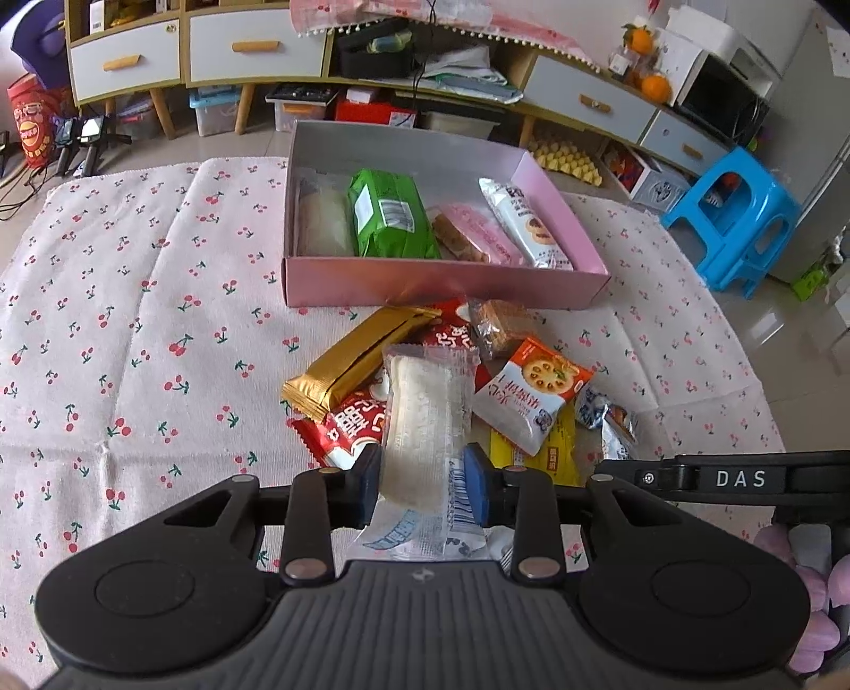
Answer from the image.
Making a two-panel strip of the green packet at (x=391, y=221) and the orange biscuit packet at (x=520, y=403) arranged as they are in the photo, which panel goes on the right, the orange biscuit packet at (x=520, y=403) or the green packet at (x=391, y=221)? Answer in JSON.
Answer: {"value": "the orange biscuit packet"}
If you average the pixel positions of the orange biscuit packet at (x=520, y=403) and the green packet at (x=391, y=221), is the result to the left or right of the orange biscuit packet at (x=520, y=403)? Answer in JSON.
Answer: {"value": "left"}
To get the cherry-print cloth at (x=152, y=338) out of the picture by the longest sideways route, do I slide it left or right? Answer in JSON.
Answer: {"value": "right"}
